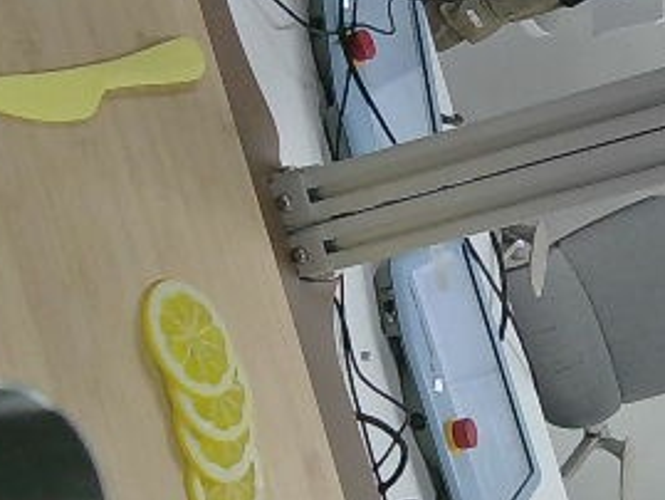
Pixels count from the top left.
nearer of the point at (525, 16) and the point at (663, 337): The point at (525, 16)
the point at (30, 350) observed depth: 46.2 cm
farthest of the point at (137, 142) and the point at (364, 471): The point at (364, 471)
